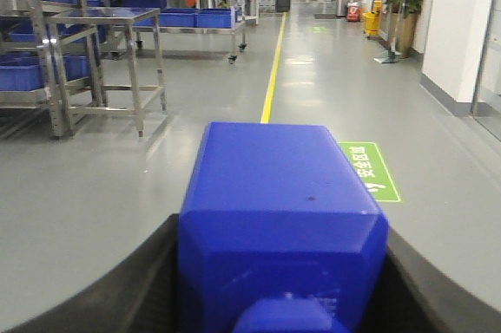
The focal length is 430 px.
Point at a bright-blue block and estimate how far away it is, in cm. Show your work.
Pixel: (273, 205)
Endpoints: (178, 241), (387, 241)
Size in pixels = 387 - 178 = 209 px
Actual size ≈ 4.6 cm
Distance from the camera = focal length * actual size / size in pixels = 430 * 4.6 / 209 = 9.5 cm
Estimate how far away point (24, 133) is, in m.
2.901
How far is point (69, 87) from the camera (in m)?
3.058
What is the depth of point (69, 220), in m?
1.947
